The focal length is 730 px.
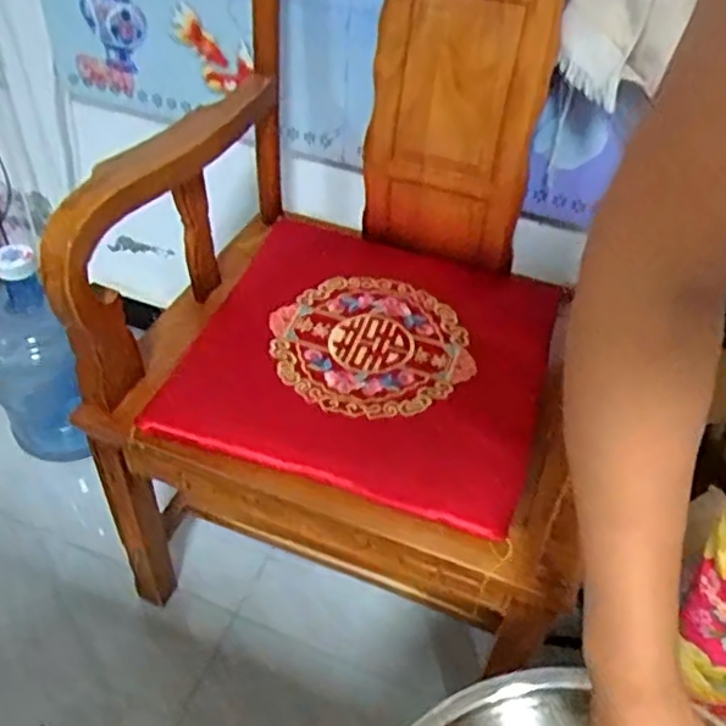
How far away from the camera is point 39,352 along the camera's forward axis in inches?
44.37

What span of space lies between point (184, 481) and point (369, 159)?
45.4 cm

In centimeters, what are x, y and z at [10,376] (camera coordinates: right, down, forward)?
(-55.4, 2.1, 113.8)

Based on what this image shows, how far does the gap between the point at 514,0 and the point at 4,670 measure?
108.1 centimetres

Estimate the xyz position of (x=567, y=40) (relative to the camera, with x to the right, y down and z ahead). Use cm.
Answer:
(21.7, -34.1, 77.5)

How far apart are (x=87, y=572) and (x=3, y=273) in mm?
497

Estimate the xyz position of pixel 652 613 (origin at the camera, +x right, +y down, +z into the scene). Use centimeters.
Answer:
(15.3, 13.3, 38.5)

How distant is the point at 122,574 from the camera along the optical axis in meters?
1.19

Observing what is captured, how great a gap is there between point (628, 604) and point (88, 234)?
0.54 m

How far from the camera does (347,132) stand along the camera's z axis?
1064 millimetres

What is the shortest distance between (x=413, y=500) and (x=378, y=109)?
0.46 metres

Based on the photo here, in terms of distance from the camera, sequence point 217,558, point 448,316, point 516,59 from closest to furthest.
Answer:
1. point 516,59
2. point 448,316
3. point 217,558

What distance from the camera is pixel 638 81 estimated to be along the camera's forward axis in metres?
0.76

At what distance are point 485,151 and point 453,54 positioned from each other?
0.407ft

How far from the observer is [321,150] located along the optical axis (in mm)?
1070

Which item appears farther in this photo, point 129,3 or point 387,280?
point 129,3

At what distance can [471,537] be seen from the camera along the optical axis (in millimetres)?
705

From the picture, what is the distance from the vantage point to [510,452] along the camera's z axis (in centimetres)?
75.4

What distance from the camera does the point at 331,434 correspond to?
76.0 cm

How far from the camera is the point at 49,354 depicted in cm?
113.6

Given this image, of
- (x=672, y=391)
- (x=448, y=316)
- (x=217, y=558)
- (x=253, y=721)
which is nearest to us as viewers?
(x=672, y=391)

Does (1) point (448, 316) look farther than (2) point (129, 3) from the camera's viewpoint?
No
